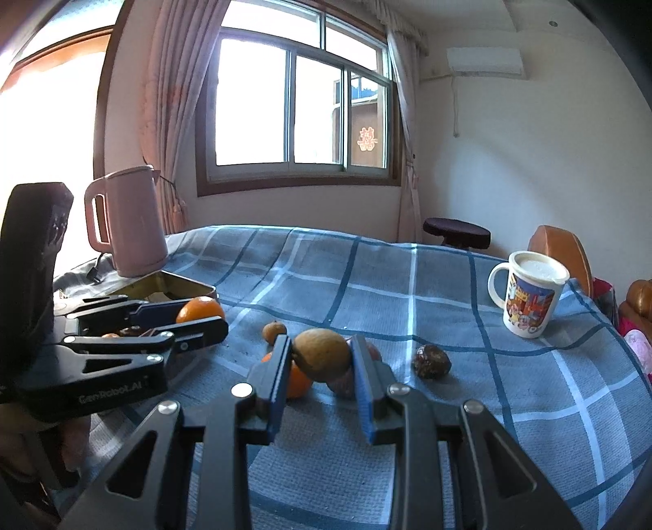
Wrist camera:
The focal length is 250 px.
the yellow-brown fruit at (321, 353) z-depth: 0.106 m.
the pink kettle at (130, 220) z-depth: 0.397 m.
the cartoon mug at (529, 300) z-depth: 0.227 m.
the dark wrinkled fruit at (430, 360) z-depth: 0.206 m.
